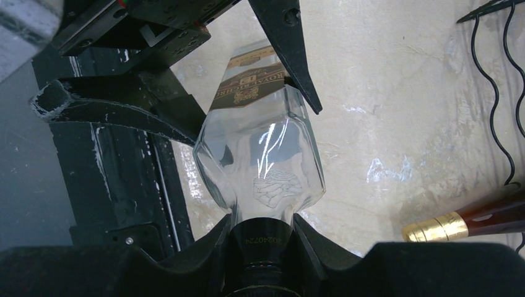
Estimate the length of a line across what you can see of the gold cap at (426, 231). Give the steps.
Physical size ≈ 6.9 cm
Opposite edges: (403, 237), (465, 223)
Size in pixels = √((465 - 403)² + (237 - 223)²) = 64 px
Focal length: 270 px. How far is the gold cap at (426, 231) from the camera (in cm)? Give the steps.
Distance from the camera = focal length · physical size / size in pixels = 270 · 6.9 / 64 = 29.1 cm
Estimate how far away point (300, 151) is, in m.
0.13
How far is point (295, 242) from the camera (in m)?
0.11
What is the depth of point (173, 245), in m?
0.35
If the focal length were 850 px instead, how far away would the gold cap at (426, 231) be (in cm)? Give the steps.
Distance from the camera = focal length · physical size / size in pixels = 850 · 6.9 / 64 = 91.6 cm
